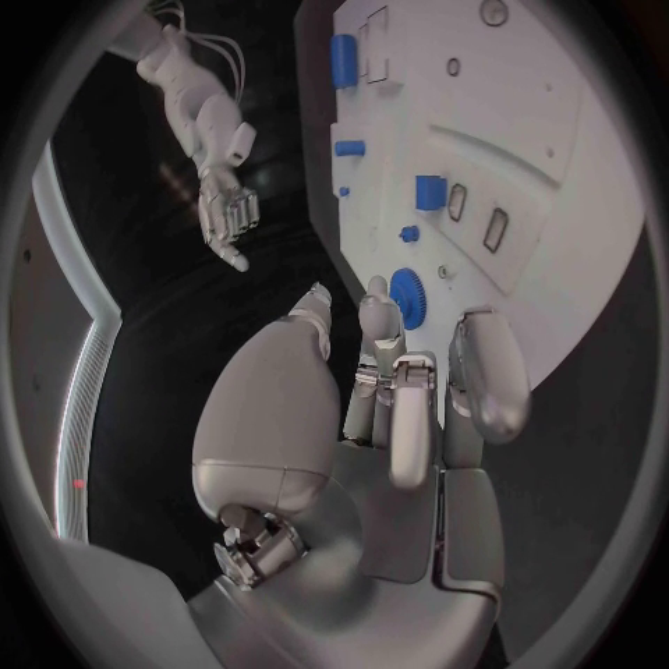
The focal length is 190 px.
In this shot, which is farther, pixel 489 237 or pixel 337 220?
pixel 337 220

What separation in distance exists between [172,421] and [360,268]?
28.88 inches

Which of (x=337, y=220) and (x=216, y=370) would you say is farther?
(x=216, y=370)

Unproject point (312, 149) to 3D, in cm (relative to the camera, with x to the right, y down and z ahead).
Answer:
(-6.1, -36.8, 38.4)

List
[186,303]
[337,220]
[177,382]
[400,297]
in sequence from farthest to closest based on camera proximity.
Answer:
[186,303] > [177,382] > [337,220] > [400,297]

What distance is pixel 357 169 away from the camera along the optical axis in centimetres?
22.6

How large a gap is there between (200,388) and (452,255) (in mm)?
777

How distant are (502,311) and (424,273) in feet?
0.295

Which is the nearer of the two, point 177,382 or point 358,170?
point 358,170

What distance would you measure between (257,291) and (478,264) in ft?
2.879

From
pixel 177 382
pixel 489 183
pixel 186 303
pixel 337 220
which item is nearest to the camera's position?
pixel 489 183

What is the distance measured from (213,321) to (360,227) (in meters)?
0.755

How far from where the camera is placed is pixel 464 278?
0.137m

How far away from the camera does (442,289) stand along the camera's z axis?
16.6cm

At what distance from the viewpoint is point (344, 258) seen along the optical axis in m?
0.389

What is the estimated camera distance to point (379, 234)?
0.243 meters

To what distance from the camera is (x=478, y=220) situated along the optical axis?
0.334ft

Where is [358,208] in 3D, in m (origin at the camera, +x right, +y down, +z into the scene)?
(0.032, -0.156, 0.266)

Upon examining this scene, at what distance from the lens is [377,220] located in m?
0.238

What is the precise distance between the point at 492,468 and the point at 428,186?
215 millimetres

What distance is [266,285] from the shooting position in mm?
856

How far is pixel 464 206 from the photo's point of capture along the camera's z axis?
0.109m

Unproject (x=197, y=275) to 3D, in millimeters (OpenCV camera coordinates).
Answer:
(-821, -281, 911)
